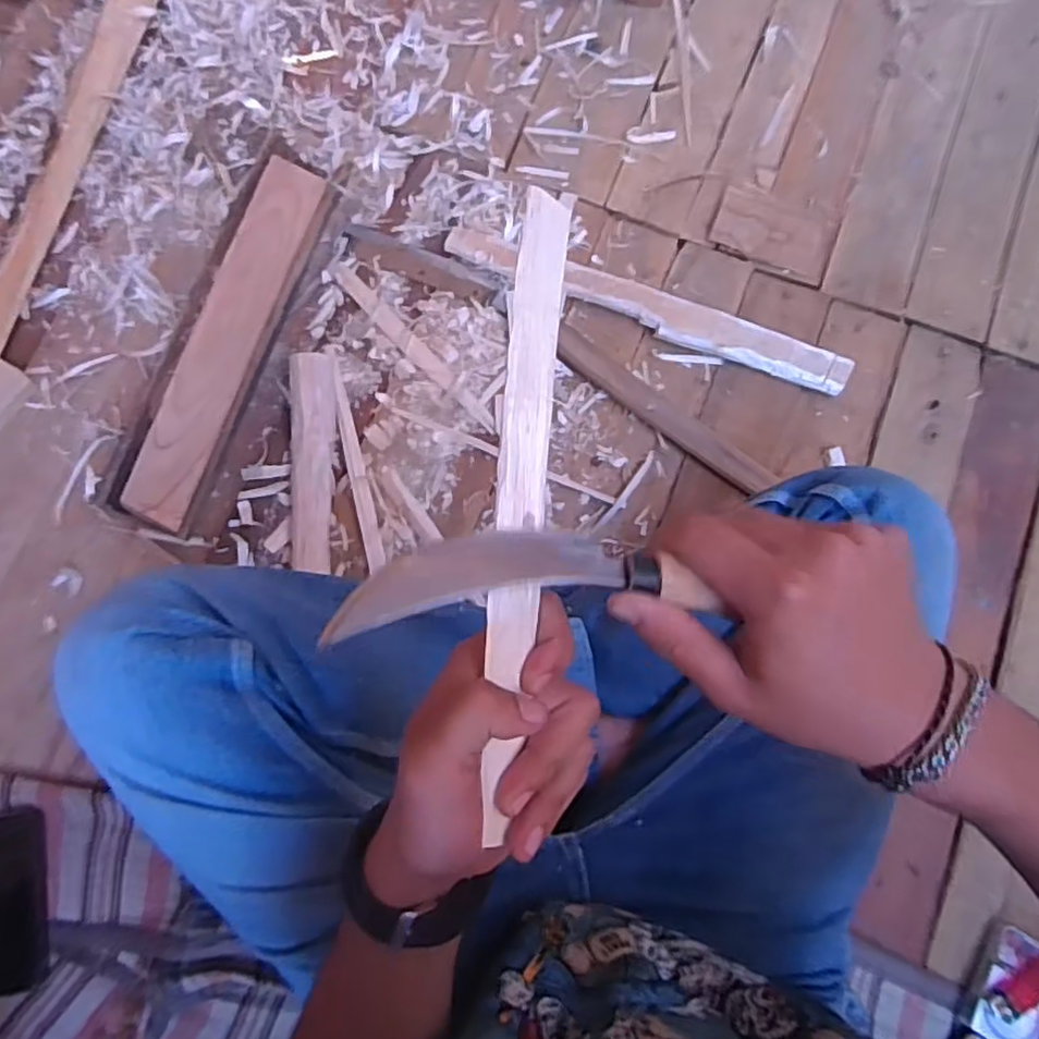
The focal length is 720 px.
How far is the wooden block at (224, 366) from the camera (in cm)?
72.5
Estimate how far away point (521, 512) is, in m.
0.28
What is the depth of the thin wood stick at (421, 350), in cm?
76.5
